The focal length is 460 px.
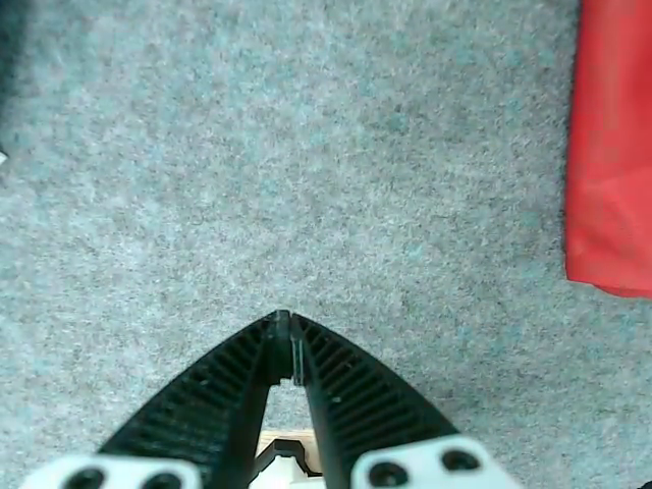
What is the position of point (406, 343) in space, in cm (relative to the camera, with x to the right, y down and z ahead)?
(4.3, 4.7, 21.3)

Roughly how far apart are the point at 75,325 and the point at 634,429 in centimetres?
28.3

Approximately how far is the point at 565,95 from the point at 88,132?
0.558 ft

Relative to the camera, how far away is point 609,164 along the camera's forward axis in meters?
0.165

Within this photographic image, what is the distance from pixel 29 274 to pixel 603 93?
0.229 metres

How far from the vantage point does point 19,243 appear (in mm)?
188

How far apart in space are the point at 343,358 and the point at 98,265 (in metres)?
0.130

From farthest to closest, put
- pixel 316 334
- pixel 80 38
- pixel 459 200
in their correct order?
pixel 459 200 > pixel 80 38 > pixel 316 334

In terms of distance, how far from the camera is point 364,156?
0.563 ft

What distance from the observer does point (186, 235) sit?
18.7 cm

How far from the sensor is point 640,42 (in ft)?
0.477

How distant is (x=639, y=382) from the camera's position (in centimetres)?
22.7

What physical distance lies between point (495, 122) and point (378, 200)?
0.050m

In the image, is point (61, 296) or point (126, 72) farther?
point (61, 296)

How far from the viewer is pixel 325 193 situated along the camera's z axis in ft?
0.585

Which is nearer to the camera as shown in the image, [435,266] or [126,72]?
[126,72]

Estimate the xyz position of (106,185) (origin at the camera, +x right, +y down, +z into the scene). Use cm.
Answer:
(-7.9, -2.1, 17.7)

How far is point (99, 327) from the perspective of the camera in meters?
0.208

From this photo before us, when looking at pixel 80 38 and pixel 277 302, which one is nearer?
pixel 80 38

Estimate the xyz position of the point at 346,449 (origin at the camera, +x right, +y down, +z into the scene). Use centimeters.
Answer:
(0.6, 3.6, 8.0)

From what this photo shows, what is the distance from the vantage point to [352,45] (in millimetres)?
154

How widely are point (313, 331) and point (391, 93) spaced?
90mm

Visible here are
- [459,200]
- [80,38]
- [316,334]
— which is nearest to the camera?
[316,334]
